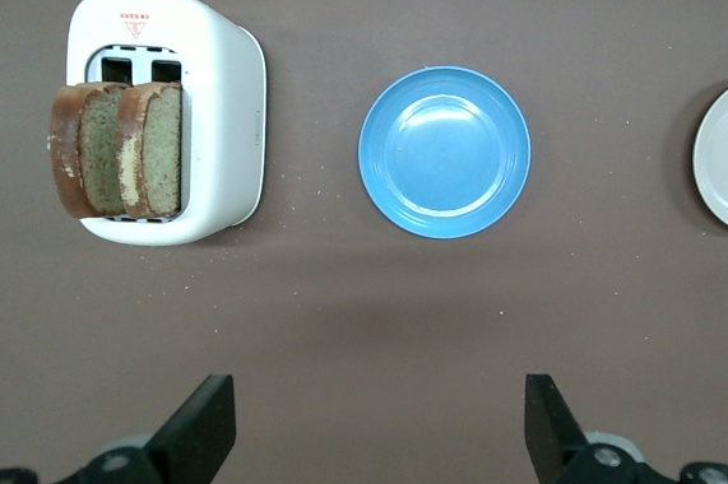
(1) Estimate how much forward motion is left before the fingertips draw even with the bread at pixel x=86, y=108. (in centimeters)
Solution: 20.1 centimeters
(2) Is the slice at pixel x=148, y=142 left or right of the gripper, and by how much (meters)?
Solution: Left: 0.185 meters
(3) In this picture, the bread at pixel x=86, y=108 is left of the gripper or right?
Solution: Left
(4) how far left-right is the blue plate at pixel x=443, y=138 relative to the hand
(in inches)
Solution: Right: 1.8 inches
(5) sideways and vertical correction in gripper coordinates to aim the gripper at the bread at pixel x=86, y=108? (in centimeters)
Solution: Left: 22.7 centimeters, then up: 11.0 centimeters
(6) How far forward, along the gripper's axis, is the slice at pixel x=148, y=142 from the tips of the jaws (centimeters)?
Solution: 20.6 centimeters
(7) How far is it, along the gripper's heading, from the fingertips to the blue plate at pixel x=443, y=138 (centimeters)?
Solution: 43.0 centimeters
